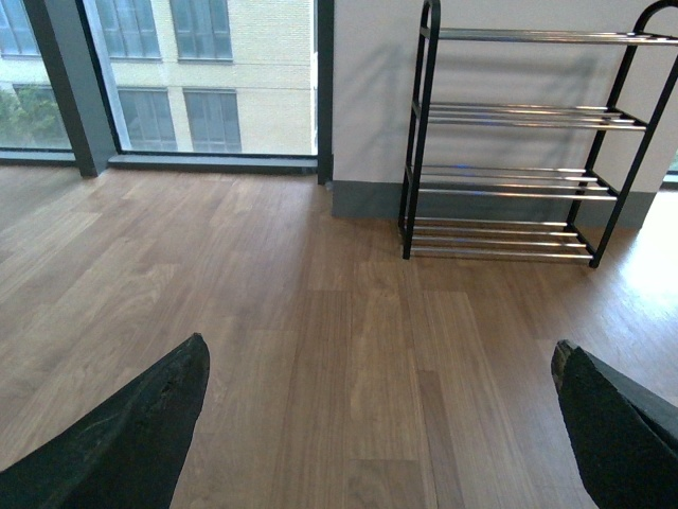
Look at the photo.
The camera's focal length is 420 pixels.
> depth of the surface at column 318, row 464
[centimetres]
~60.7 centimetres.
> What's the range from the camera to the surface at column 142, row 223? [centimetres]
~126.9 centimetres.
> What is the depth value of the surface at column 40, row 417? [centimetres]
~66.7 centimetres.
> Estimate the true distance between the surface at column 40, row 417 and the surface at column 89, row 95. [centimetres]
~137.5 centimetres.
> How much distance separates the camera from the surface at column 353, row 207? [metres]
~1.304 metres.
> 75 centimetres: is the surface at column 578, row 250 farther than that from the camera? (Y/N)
Y.
